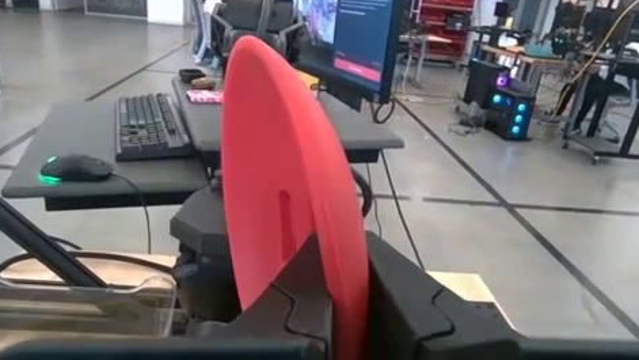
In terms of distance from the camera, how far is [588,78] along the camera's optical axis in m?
4.23

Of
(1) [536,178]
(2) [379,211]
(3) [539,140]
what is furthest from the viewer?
(3) [539,140]

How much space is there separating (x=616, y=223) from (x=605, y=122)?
2018 mm

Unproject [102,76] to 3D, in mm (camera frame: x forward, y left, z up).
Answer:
(4634, 2349, 1116)

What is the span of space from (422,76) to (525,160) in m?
2.24

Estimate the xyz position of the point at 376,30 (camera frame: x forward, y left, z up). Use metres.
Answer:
(0.720, -0.093, 0.244)

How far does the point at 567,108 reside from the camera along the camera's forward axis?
4.94 m

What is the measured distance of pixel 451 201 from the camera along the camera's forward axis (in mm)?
3126

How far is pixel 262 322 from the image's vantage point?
0.06 metres

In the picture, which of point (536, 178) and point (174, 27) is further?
point (174, 27)

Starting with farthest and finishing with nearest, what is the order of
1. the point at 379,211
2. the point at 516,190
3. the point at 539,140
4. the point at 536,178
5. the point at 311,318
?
the point at 539,140, the point at 536,178, the point at 516,190, the point at 379,211, the point at 311,318

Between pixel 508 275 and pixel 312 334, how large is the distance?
2598mm

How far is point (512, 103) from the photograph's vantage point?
448.1cm

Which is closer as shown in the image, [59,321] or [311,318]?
[311,318]

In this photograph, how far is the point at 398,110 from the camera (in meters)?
5.11

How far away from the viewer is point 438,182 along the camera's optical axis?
3361mm

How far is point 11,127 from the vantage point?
3239mm

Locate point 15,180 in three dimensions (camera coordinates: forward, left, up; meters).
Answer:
(0.741, 0.530, 0.000)

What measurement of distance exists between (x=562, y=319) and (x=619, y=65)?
2.72 meters

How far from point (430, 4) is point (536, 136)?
2074mm

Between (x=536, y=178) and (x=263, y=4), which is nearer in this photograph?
(x=263, y=4)

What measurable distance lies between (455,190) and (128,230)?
2.24 metres

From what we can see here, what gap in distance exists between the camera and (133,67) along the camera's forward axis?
15.710 feet
